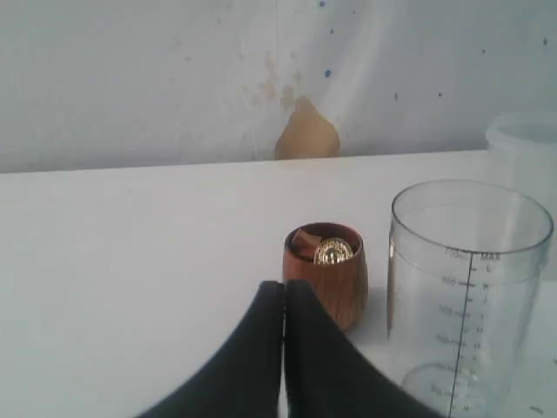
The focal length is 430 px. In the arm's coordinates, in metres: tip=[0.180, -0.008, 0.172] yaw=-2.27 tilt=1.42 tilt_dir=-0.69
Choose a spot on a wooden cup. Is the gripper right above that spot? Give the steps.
Wooden cup: pixel (324, 275)
Spot straight below the gripper: below the picture
Gap right in the picture ≈ 0.028 m
Gap up in the picture ≈ 0.175 m
Picture right, in the arm's axes = (cos(yaw), sin(yaw)) = (cos(-2.27), sin(-2.27)) = (-0.644, -0.765)
Picture up, in the arm's axes = (-sin(yaw), cos(yaw)) = (0.765, -0.644)
Move = gap right × picture right + gap up × picture up = 0.028 × (-0.644, -0.765) + 0.175 × (0.765, -0.644) = (0.116, -0.134) m
Goal = tip + move = (0.180, -0.008) + (0.116, -0.134) = (0.296, -0.142) m
Length of the move = √(0.116² + (-0.134)²) = 0.177 m
Lined up (within 0.02 m)? 0.177 ≥ 0.02, so no
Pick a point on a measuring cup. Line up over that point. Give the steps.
Measuring cup: pixel (467, 288)
Spot straight below the gripper: below the picture
Gap right in the picture ≈ 0.098 m
Gap up in the picture ≈ 0.090 m
Picture right, in the arm's axes = (cos(yaw), sin(yaw)) = (cos(-2.27), sin(-2.27)) = (-0.644, -0.765)
Picture up, in the arm's axes = (-sin(yaw), cos(yaw)) = (0.765, -0.644)
Move = gap right × picture right + gap up × picture up = 0.098 × (-0.644, -0.765) + 0.090 × (0.765, -0.644) = (0.006, -0.133) m
Goal = tip + move = (0.180, -0.008) + (0.006, -0.133) = (0.186, -0.141) m
Length of the move = √(0.006² + (-0.133)²) = 0.133 m
Lined up before the move (within 0.02 m)? 0.133 ≥ 0.02, so no
